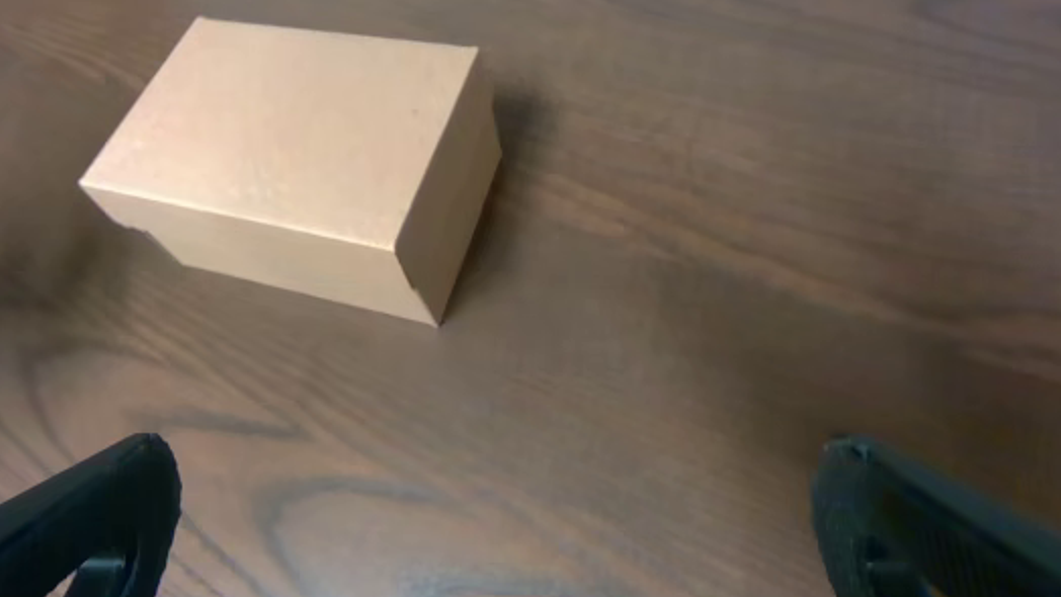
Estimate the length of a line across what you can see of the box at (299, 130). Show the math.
Physical size ~ 15.4 cm
Edge pixels: (263, 281), (323, 33)
Size in pixels = sqrt((323 - 263)**2 + (281 - 33)**2) = 255 px
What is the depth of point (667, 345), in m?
0.37
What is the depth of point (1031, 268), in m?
0.36
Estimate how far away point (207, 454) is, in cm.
37.9
